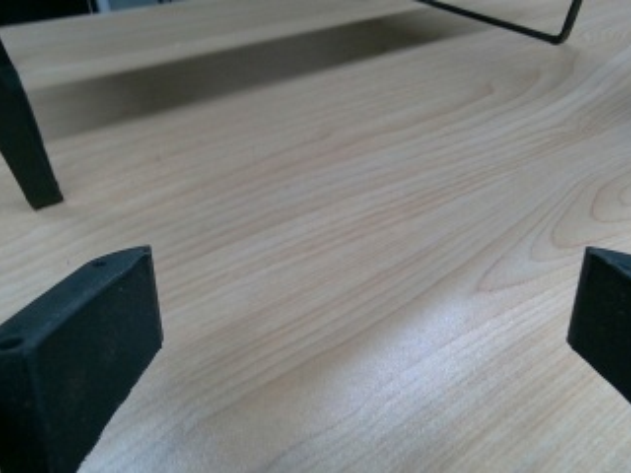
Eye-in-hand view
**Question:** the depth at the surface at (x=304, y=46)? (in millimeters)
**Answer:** 317 millimeters

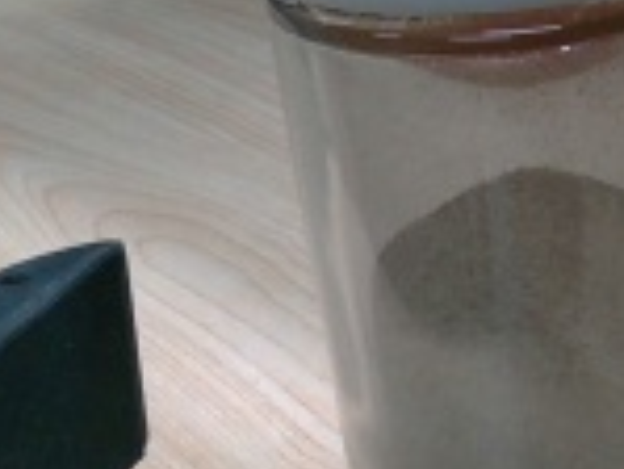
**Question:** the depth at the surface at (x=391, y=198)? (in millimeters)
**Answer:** 89 millimeters

